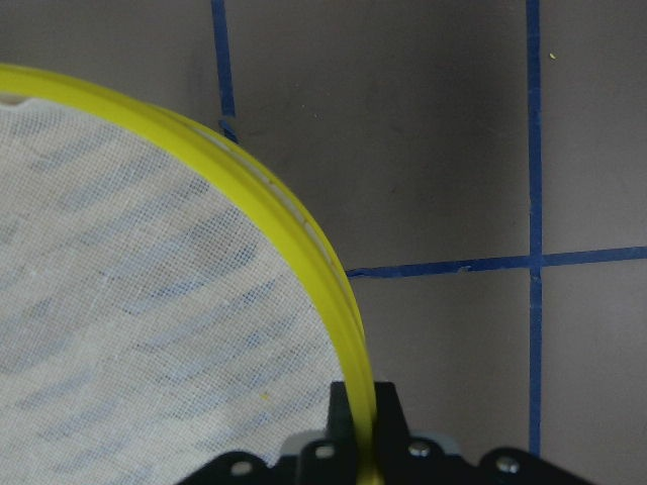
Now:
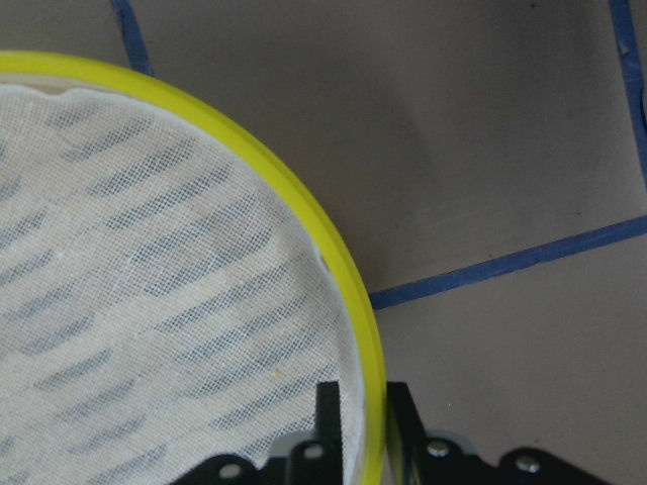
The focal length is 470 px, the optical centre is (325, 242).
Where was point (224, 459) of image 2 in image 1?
on the gripper
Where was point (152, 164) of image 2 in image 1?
moved
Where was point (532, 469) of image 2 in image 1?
on the gripper
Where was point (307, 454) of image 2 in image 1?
on the gripper
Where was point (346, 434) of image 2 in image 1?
out of view
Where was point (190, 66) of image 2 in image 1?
out of view
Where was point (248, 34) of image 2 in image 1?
out of view
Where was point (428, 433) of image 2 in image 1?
on the gripper
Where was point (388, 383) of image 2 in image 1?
on the gripper
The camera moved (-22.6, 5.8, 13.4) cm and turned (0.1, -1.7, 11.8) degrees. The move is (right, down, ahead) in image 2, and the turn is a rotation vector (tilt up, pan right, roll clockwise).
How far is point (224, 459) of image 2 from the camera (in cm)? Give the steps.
Same point in image 1: it moves with the camera, so can't triangulate
Depth ≈ 10.7 cm
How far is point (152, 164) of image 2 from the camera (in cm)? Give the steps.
Same point in image 1: it moved, so can't triangulate
Depth ≈ 20.2 cm
